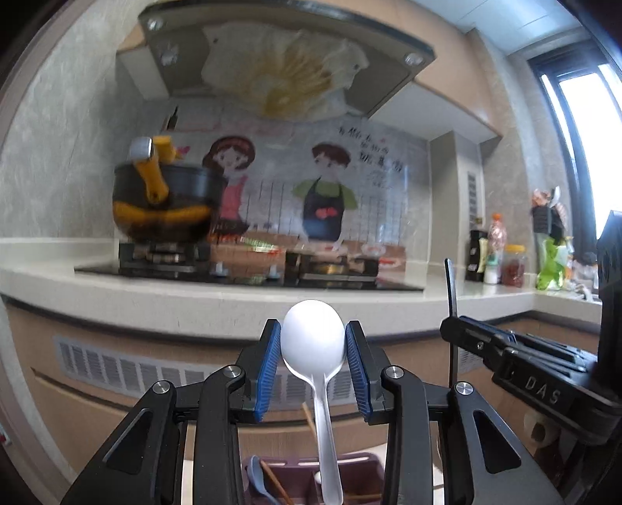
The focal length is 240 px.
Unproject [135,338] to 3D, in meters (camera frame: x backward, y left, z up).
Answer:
(-0.256, 0.247, -0.107)

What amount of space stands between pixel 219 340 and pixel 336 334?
0.736 feet

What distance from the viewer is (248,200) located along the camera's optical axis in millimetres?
828

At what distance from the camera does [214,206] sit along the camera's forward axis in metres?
0.500

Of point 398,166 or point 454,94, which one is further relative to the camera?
point 398,166

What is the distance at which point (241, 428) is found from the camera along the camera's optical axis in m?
0.310

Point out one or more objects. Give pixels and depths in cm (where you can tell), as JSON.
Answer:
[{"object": "pale kitchen counter", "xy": [194, 295], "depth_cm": 25.6}, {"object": "mauve utensil holder", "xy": [352, 462], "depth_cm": 24.1}, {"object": "black gas hob", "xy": [249, 272]}, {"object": "blue spoon", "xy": [257, 478]}, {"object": "range hood", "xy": [288, 58], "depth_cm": 51.2}, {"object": "white plastic spoon", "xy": [313, 336], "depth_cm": 12.0}]

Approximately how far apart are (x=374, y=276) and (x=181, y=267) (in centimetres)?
46.1

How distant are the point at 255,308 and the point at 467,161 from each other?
111.0 centimetres

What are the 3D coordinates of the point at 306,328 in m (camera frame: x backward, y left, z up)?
(-0.121, 0.003, -0.034)

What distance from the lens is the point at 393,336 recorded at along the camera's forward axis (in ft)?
1.179

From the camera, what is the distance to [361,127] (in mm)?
918

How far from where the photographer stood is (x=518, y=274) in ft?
2.159

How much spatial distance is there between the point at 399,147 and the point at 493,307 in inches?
33.80

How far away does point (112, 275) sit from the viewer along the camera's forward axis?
29.6 cm

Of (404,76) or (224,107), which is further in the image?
(224,107)

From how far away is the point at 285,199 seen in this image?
2.831 feet

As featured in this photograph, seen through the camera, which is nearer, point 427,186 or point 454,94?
point 454,94
